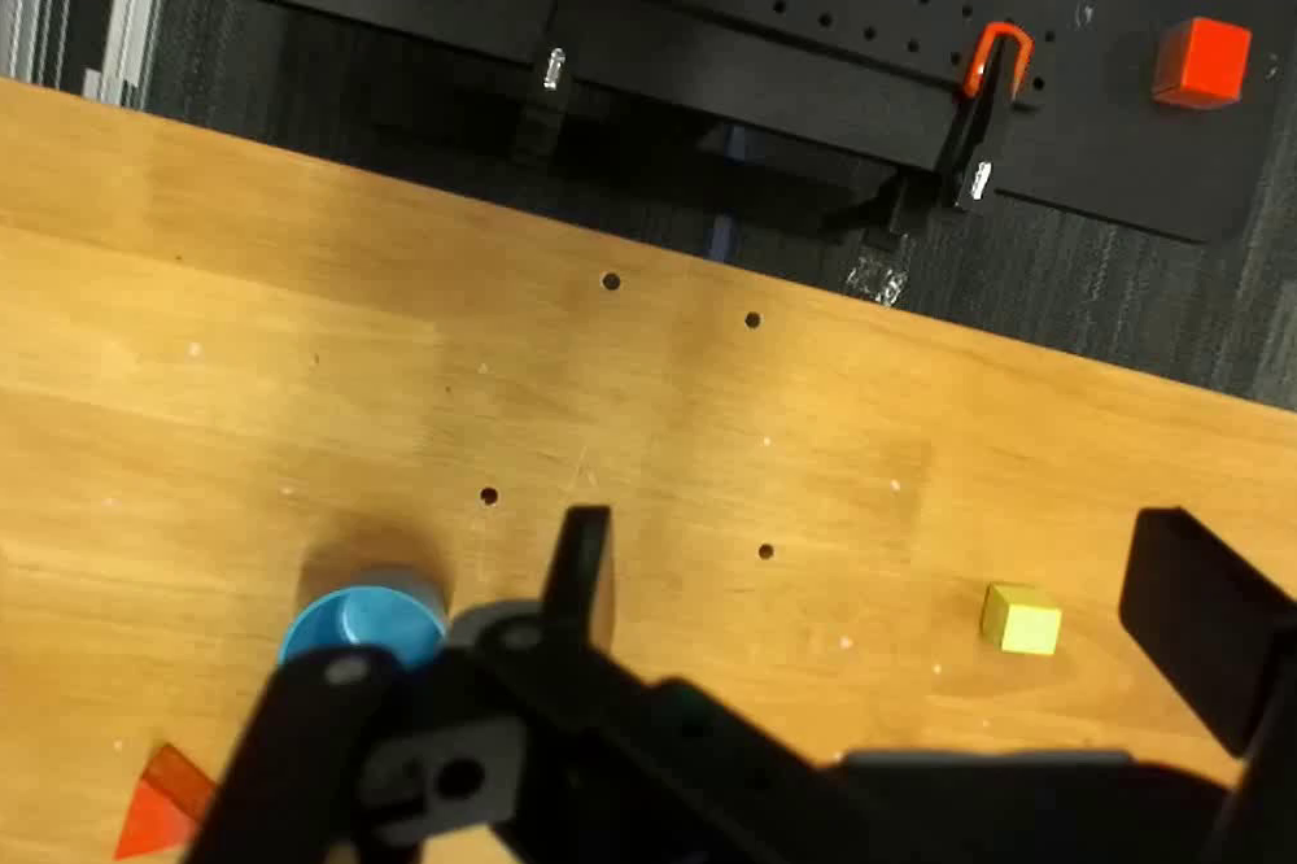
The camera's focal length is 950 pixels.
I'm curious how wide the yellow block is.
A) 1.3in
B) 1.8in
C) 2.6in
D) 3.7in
B
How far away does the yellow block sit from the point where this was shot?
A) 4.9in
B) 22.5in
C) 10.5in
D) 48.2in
B
